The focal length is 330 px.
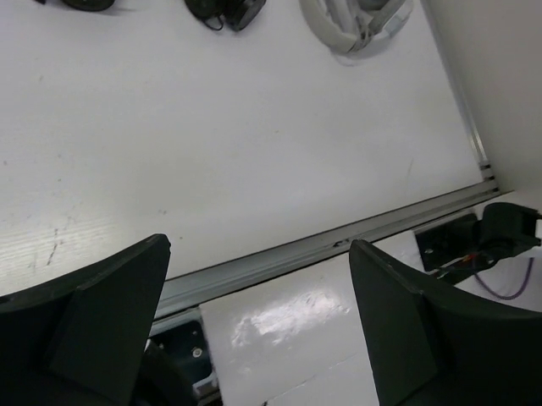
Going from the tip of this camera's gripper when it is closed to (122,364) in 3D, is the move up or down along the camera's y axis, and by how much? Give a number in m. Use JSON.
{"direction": "down", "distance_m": 0.035}

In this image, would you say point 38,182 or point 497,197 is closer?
point 38,182

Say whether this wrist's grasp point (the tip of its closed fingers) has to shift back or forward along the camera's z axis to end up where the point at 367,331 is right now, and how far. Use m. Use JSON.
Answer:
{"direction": "back", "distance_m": 0.028}

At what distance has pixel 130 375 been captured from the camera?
11.4cm

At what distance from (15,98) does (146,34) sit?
188 millimetres

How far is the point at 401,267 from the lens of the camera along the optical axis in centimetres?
10.3

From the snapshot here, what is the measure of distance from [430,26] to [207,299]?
80.6 centimetres

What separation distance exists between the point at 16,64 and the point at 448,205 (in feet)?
2.438

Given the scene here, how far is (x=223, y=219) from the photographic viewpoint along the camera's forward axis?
1.501 feet

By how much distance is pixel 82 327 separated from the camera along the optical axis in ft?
0.280

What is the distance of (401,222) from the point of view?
60.9 centimetres

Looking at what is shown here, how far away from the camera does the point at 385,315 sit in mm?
103

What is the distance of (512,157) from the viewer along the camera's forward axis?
780 millimetres

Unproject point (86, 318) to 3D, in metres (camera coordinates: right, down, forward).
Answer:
(-0.049, 0.030, 0.087)

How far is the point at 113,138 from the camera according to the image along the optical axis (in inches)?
16.33

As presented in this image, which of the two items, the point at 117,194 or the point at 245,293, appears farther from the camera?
the point at 245,293

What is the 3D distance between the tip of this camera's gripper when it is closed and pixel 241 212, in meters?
0.324

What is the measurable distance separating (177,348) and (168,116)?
30.0 centimetres

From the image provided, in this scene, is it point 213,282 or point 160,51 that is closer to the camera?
point 213,282

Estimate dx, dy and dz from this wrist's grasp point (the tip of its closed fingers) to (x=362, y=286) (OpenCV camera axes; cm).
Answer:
(4.1, 1.4, -2.1)

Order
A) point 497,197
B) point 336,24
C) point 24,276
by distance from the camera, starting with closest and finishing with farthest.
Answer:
point 24,276 < point 336,24 < point 497,197

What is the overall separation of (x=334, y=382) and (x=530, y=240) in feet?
1.207

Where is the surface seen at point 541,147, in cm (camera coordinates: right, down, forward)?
(60.0, -13.0, 72.9)

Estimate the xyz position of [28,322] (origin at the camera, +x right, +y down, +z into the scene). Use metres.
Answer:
(-0.049, 0.024, 0.066)

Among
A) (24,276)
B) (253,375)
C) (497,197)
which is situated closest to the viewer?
(24,276)

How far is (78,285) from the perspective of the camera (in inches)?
3.50

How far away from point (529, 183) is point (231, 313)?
75.6cm
